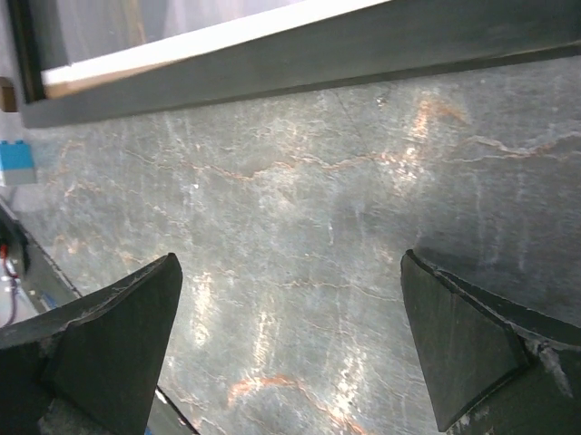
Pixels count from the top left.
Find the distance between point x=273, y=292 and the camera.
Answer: 8.3 inches
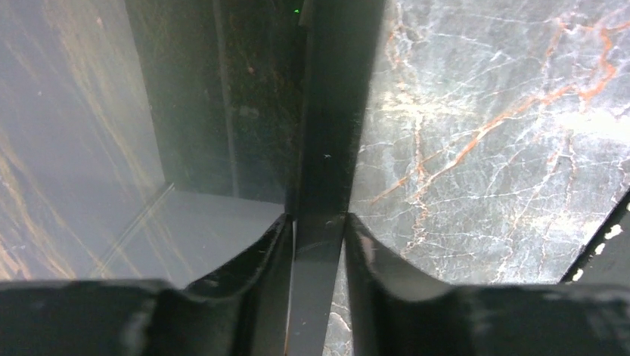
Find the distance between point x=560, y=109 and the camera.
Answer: 5.1 inches
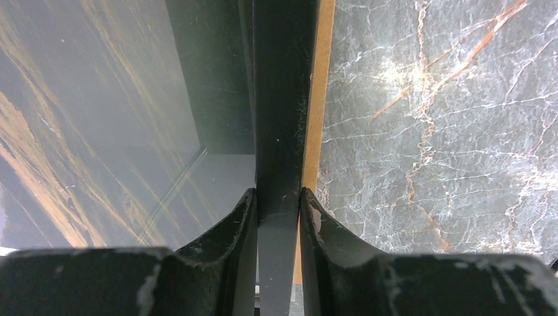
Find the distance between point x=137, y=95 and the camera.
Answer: 5.4 inches
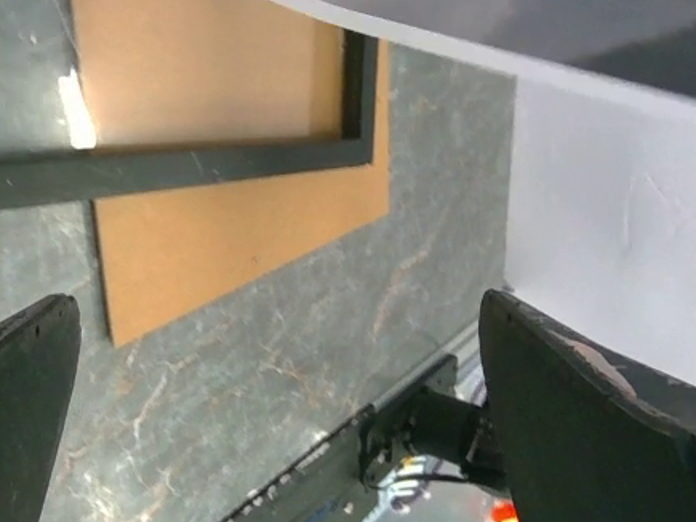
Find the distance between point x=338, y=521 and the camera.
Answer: 25.0 inches
